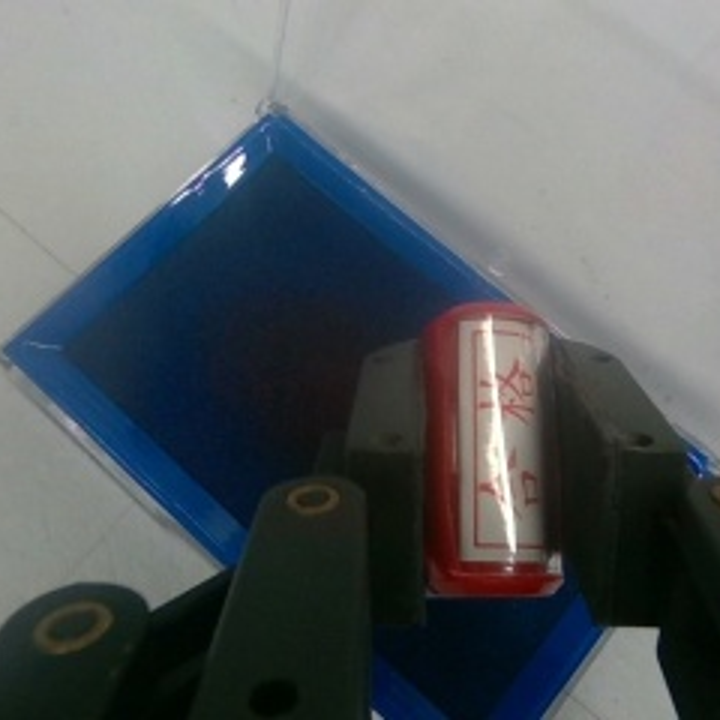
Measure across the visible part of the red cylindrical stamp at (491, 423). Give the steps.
Physical span ≈ 4.0 cm
Opposite edges: (489, 304), (494, 595)
Apparent span = √((494 − 489)² + (595 − 304)²) = 291 px
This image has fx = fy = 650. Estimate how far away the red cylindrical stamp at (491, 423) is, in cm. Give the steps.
Depth = focal length × physical span / apparent span = 650 × 4.0 / 291 = 8.9 cm
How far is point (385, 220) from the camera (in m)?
0.152
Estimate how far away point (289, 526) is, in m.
0.065
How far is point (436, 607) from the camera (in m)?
0.130
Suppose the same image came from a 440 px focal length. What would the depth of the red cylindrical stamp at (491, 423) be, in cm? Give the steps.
Depth = focal length × physical span / apparent span = 440 × 4.0 / 291 = 6.0 cm
